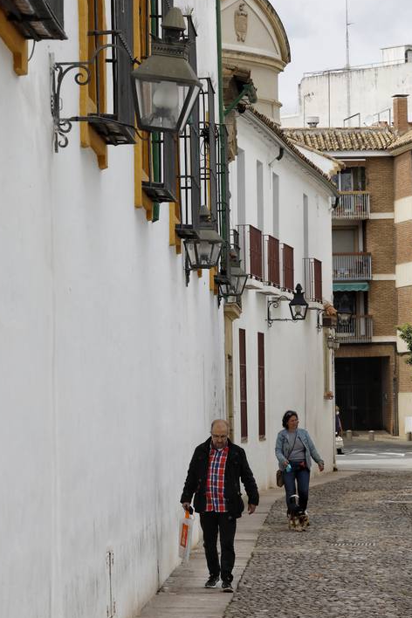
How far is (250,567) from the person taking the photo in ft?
46.0

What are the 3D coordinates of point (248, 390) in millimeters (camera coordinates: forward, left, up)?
(26601, -785, -1513)

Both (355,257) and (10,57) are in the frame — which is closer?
(10,57)

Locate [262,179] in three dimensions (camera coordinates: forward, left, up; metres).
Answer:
(28.32, -1.11, 2.56)

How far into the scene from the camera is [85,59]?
8.17 meters

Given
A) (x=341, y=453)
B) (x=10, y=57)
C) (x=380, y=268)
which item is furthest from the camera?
(x=380, y=268)

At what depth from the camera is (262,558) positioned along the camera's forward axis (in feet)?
48.8

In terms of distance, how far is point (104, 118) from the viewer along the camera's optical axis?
26.0ft

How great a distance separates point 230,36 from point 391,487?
12253 mm

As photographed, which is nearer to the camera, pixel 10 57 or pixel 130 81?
pixel 10 57

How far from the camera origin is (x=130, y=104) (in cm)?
908

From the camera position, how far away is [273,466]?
28918 mm

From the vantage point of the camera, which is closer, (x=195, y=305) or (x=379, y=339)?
(x=195, y=305)

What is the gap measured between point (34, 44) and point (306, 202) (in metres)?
28.0

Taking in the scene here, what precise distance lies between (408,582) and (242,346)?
45.0 feet

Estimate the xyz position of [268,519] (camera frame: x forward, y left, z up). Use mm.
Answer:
(20098, -873, -2950)

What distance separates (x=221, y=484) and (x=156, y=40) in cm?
490

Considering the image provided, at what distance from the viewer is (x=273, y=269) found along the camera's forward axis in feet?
95.5

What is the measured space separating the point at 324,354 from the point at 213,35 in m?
18.4

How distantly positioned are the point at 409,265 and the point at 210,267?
4663cm

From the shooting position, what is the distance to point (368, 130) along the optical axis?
62.8 m

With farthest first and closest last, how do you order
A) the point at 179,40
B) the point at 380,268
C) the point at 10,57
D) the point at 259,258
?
1. the point at 380,268
2. the point at 259,258
3. the point at 179,40
4. the point at 10,57

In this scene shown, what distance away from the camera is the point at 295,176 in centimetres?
3209
